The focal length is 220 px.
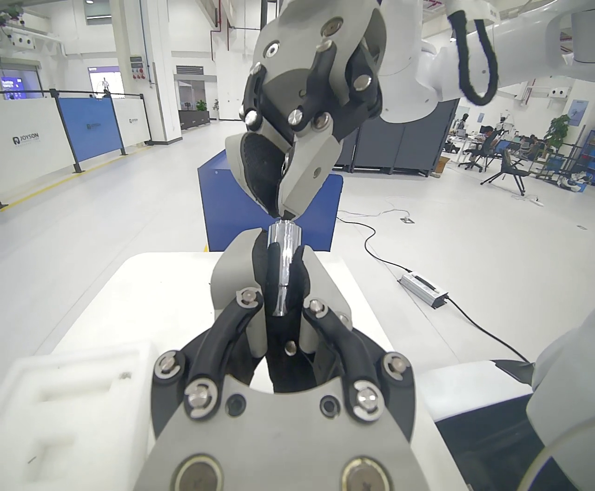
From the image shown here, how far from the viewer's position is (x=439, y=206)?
284.3 centimetres

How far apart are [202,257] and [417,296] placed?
1.35 meters

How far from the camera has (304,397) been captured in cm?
6.2

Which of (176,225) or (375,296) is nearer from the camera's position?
(375,296)

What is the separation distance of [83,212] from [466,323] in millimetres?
3321

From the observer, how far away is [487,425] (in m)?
0.51

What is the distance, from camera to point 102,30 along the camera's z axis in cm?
422.6

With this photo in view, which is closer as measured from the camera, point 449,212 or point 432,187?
point 449,212

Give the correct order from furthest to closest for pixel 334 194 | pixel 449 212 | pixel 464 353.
pixel 449 212 > pixel 464 353 > pixel 334 194

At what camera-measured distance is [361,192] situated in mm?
3180

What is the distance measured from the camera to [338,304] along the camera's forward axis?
93 mm

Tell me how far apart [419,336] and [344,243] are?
972 millimetres

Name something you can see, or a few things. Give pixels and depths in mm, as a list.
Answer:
- lock (281,278): 114 mm

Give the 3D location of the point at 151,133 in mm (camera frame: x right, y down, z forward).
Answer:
(-3256, -2847, 5285)

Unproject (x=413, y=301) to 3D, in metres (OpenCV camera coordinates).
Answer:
(0.796, 0.320, 1.360)

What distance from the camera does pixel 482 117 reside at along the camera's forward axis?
4986 mm

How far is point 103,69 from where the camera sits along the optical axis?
463.2 cm

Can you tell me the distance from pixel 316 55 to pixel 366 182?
12.848ft
